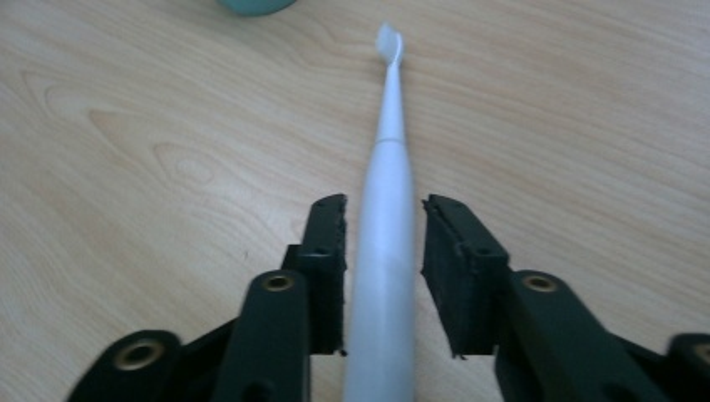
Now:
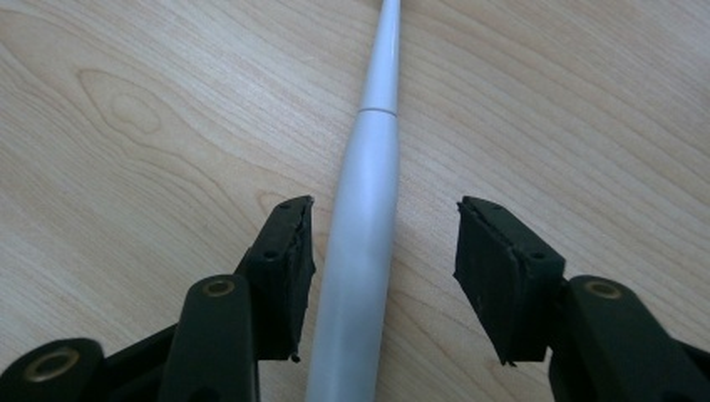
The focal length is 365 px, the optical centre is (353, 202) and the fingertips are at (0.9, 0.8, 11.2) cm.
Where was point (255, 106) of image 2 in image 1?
[290, 157]
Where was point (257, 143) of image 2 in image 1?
[291, 183]
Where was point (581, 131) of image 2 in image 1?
[568, 152]
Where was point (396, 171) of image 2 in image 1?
[409, 185]
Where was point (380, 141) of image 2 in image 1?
[395, 163]
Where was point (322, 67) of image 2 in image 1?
[343, 126]
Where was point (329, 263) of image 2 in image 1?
[358, 263]
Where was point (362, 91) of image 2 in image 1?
[376, 132]
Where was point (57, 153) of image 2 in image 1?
[129, 204]
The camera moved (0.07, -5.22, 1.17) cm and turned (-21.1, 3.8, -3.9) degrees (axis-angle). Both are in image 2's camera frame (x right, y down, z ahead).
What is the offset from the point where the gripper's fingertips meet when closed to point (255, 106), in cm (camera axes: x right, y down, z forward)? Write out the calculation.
In image 1: (290, 157)
Lens distortion: small
Corrected for the turn = (290, 157) rotated by (21.1, -3.8, 3.9) degrees = (263, -1)
Shift in y = -1 − 106 = -107 px
Pixels from centre = -1 − 202 = -203 px
Depth = (focal length × move down − pixels from centre × move ahead) ÷ shift = (365 × (-5.22) − (-203) × 1.17) ÷ (-107) = (-1905.3 − (-237.51)) ÷ (-107) = -1667.79 ÷ (-107) = 15.6 cm
Right of the camera = (x − centre x) × depth ÷ focal length = (255 − 353) × 15.6 ÷ 365 = -4.2 cm
Down from the camera = (y − centre y) × depth ÷ focal length = (106 − 202) × 15.6 ÷ 365 = -4.1 cm
Offset = (right, down, depth) − fingertips = (-4.2, -4.1, 15.6) − (0.9, 0.8, 11.2) = (-5.1, -4.9, 4.4) cm
Would the fingertips close on that exact spot? no
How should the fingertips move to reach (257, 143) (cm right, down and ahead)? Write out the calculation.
In image 1: (291, 183)
Lens distortion: small
Corrected for the turn = (291, 183) rotated by (21.1, -3.8, 3.9) degrees = (265, 32)
Shift in y = 32 − 143 = -111 px
Pixels from centre = 32 − 202 = -170 px
Depth = (focal length × move down − pixels from centre × move ahead) ÷ shift = (365 × (-5.22) − (-170) × 1.17) ÷ (-111) = (-1905.3 − (-198.9)) ÷ (-111) = -1706.4 ÷ (-111) = 15.4 cm
Right of the camera = (x − centre x) × depth ÷ focal length = (257 − 353) × 15.4 ÷ 365 = -4.1 cm
Down from the camera = (y − centre y) × depth ÷ focal length = (143 − 202) × 15.4 ÷ 365 = -2.5 cm
Offset = (right, down, depth) − fingertips = (-4.1, -2.5, 15.4) − (0.9, 0.8, 11.2) = (-5.0, -3.3, 4.2) cm
Would the fingertips close on that exact spot? no
